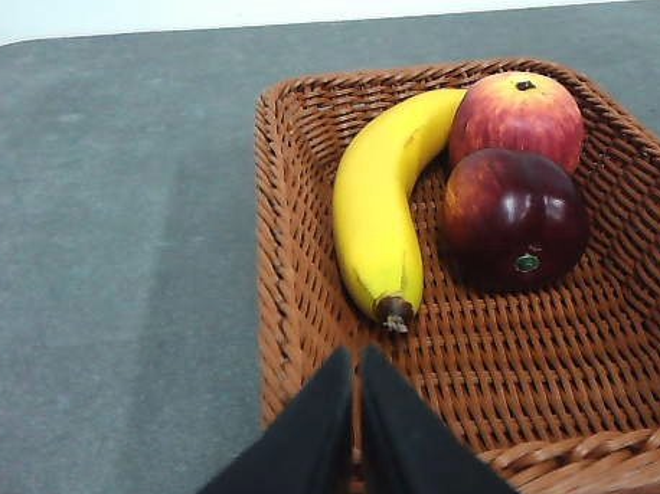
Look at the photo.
<question>depth from camera for the surface at (x=65, y=455)
Use metres. Format: JSON</question>
<answer>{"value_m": 0.265}</answer>
<question>depth from camera for the surface at (x=630, y=486)
Use metres. Format: JSON</question>
<answer>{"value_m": 0.179}</answer>
<question>depth from camera for the surface at (x=299, y=483)
Use metres. Format: JSON</question>
<answer>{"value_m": 0.080}</answer>
<question>depth from camera for the surface at (x=561, y=463)
Use metres. Format: JSON</question>
<answer>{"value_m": 0.185}</answer>
